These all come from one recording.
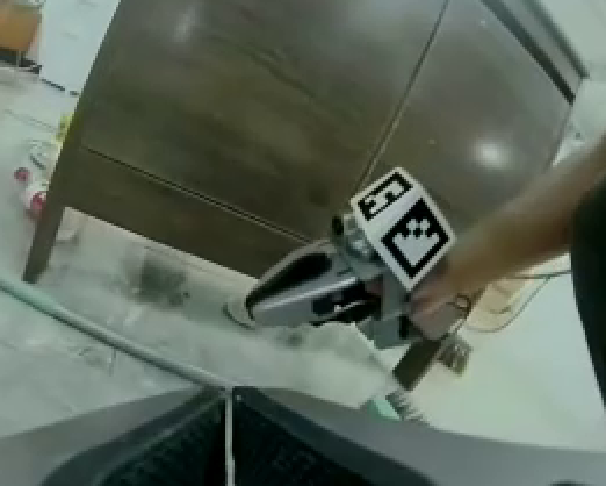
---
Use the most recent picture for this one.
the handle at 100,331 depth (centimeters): 39.5
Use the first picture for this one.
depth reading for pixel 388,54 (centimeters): 45.5
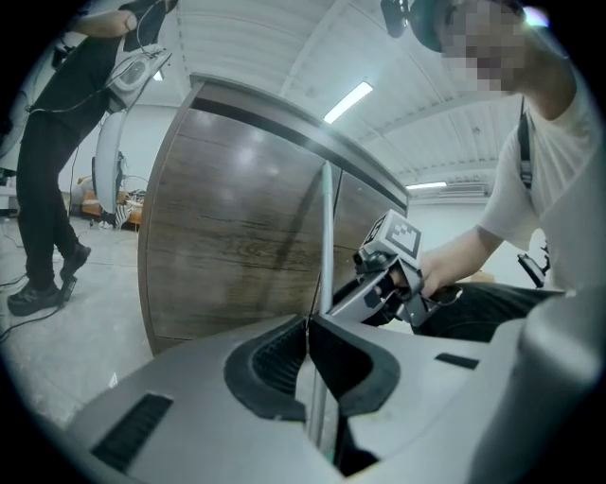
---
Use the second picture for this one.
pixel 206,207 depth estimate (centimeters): 21.8
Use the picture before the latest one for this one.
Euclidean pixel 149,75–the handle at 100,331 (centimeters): 32.7
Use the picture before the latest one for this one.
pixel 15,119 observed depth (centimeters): 94.5
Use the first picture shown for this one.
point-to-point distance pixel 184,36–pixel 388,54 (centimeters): 28.0
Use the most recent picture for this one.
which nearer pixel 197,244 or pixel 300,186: pixel 197,244
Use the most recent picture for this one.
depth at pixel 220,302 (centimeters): 24.9
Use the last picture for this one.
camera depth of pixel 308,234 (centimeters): 32.8
